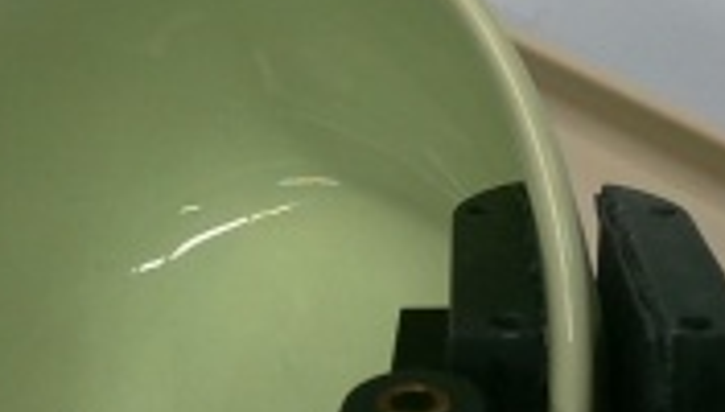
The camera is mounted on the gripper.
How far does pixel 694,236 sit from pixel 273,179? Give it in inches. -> 2.6 inches
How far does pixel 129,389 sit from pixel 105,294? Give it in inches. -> 0.6 inches
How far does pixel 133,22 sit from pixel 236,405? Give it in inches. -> 2.4 inches
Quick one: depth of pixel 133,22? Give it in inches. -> 4.0 inches
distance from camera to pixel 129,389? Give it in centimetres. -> 14.1 centimetres
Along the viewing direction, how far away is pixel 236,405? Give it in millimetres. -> 138 millimetres
